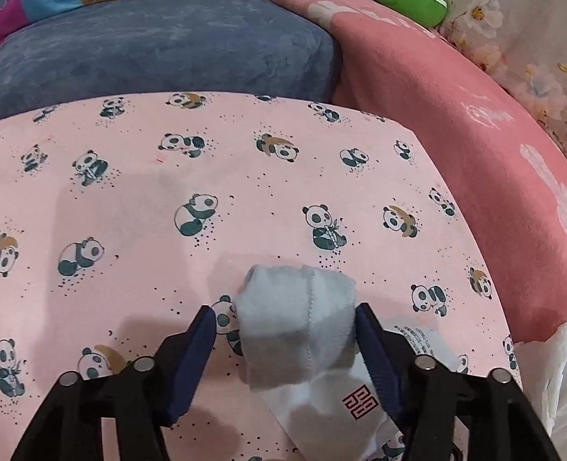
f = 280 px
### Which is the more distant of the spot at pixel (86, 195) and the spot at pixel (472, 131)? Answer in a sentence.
Looking at the spot at pixel (86, 195) and the spot at pixel (472, 131), the one further back is the spot at pixel (472, 131).

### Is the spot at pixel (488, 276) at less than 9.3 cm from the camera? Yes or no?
no

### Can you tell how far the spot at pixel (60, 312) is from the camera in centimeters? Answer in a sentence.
The camera sees the spot at pixel (60, 312) at a depth of 11.5 cm.

